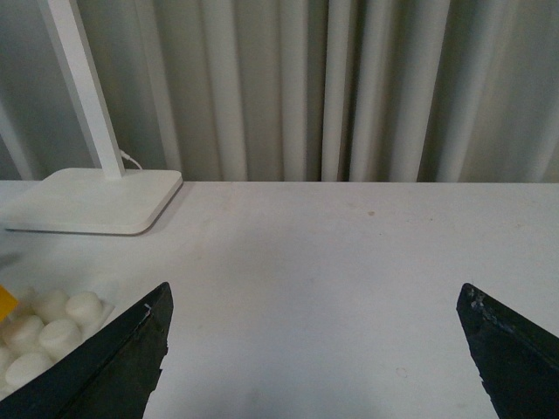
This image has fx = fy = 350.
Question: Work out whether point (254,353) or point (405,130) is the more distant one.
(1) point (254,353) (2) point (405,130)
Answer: (2)

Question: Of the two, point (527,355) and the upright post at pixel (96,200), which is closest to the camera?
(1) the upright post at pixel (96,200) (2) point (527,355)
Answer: (2)

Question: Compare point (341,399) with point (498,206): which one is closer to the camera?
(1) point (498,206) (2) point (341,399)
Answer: (2)

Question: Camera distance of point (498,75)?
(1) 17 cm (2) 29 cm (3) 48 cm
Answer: (3)

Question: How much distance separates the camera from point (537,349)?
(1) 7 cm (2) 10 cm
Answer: (1)

